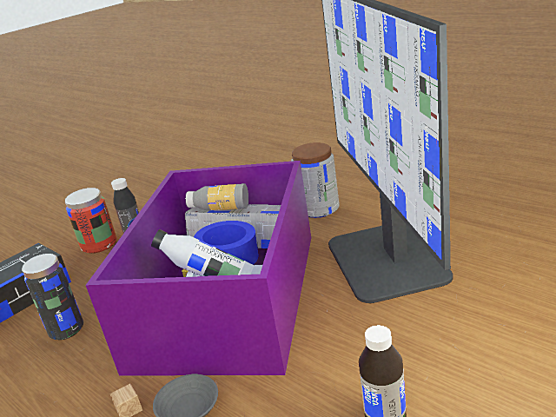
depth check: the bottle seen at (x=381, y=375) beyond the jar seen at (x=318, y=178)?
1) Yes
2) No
2
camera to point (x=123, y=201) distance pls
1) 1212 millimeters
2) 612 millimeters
1
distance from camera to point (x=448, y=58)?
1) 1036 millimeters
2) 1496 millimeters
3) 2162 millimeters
3
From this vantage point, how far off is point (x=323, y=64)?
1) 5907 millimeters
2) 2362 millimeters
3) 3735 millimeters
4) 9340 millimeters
2
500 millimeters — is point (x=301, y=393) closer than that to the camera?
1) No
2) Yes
1
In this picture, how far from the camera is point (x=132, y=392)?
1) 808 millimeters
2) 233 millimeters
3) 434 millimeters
1
